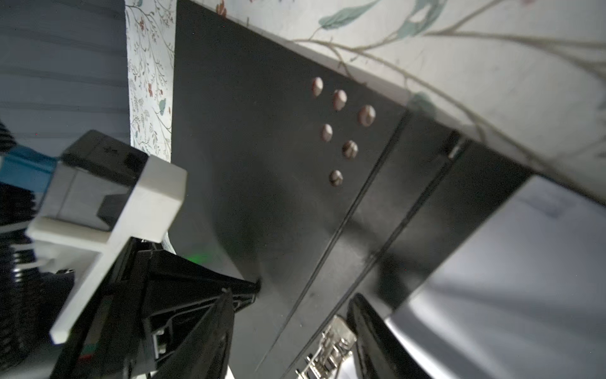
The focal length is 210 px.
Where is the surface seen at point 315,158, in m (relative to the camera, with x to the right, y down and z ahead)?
(0.011, -0.013, 0.111)

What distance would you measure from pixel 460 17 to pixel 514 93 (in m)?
0.03

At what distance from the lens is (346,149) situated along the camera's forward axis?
99mm

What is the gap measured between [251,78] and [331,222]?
9.9cm

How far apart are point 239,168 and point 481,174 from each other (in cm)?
13.8

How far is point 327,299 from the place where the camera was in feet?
0.39

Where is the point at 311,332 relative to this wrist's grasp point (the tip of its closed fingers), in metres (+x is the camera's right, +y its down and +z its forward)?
(0.013, 0.037, 0.041)

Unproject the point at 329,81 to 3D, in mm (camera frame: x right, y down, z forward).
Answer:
(17, -45, 99)

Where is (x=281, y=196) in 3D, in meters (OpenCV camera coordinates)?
(-0.007, 0.007, 0.134)

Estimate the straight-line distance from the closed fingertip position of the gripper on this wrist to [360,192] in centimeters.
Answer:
5.7

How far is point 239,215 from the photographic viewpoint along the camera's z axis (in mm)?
175

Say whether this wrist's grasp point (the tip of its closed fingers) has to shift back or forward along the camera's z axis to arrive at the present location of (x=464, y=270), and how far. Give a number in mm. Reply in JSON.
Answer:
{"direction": "back", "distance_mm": 21}

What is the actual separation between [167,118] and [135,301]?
21.5 cm

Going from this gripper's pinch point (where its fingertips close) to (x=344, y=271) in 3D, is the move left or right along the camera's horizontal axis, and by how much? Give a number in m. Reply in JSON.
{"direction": "right", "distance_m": 0.027}

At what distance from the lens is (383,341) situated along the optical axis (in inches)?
2.63

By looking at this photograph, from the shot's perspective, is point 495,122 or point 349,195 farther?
point 349,195

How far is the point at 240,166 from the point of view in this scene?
161mm

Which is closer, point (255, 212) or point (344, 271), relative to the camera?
point (344, 271)

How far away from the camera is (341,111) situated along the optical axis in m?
0.10

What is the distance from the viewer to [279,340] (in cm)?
16.4

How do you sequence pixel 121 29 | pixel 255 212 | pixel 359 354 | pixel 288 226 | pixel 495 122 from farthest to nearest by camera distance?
pixel 121 29
pixel 255 212
pixel 288 226
pixel 359 354
pixel 495 122

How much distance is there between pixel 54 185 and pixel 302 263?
117 mm

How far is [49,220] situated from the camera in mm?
84

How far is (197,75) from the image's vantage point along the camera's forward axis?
0.19 metres

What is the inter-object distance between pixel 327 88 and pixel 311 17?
1.35 inches

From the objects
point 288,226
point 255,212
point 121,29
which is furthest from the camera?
point 121,29

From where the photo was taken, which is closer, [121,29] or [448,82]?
[448,82]
